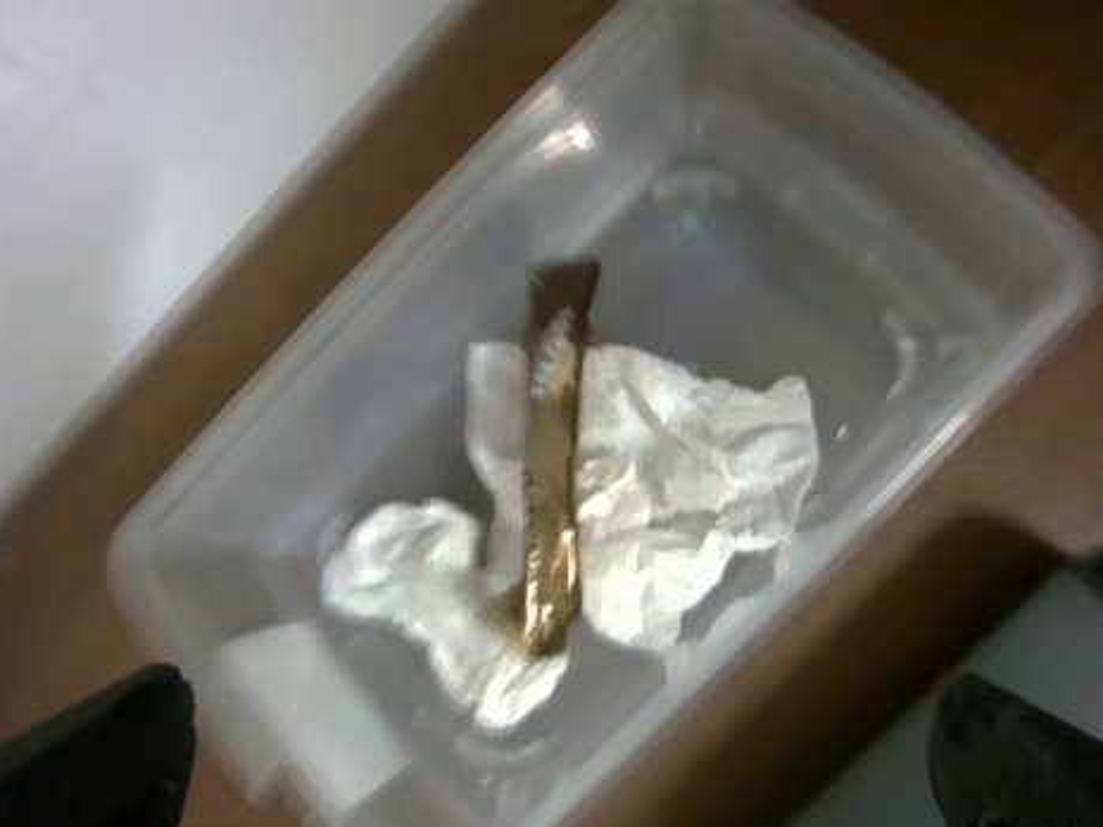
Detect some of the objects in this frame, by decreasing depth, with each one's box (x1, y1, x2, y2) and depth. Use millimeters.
1. crumpled white tissue: [323, 342, 818, 730]; 338 mm
2. gold foil wrapper: [492, 259, 601, 658]; 295 mm

